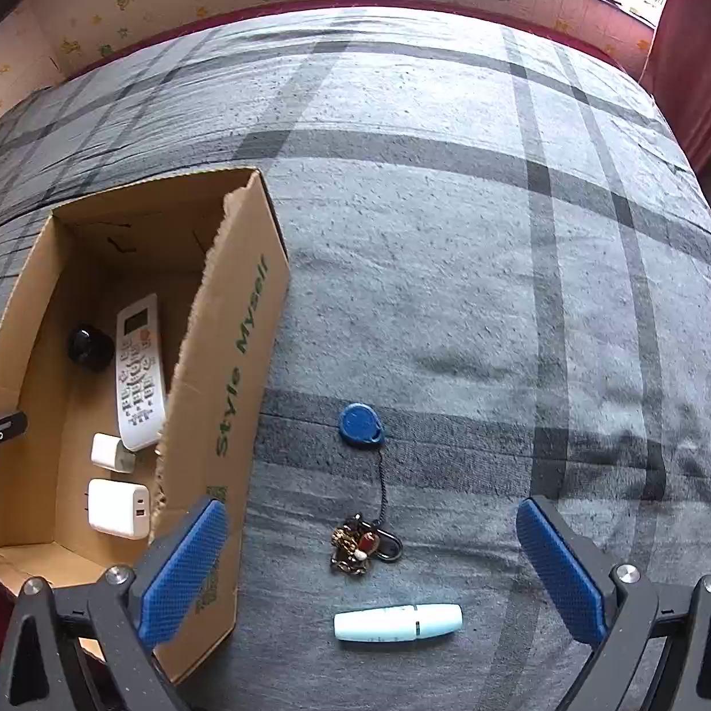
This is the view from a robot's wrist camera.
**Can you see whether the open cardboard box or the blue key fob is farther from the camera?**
blue key fob

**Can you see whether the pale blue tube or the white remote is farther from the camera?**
white remote

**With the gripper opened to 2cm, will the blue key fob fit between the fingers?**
no

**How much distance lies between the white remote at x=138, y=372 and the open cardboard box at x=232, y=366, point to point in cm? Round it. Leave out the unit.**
12

